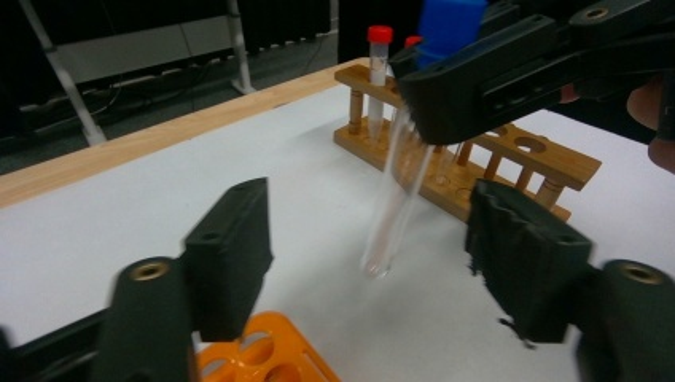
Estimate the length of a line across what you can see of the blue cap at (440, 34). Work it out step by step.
Actual size ~ 1.5 cm
Opposite edges: (421, 34), (476, 34)
Size in the image = 476 - 421 = 55 px
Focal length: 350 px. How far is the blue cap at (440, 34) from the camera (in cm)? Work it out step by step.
Distance from the camera = focal length * actual size / size in the image = 350 * 1.5 / 55 = 9.5 cm
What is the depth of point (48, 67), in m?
1.64
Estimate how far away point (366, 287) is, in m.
0.26
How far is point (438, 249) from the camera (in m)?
0.29
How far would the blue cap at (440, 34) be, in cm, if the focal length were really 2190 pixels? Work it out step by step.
Distance from the camera = focal length * actual size / size in the image = 2190 * 1.5 / 55 = 59.7 cm
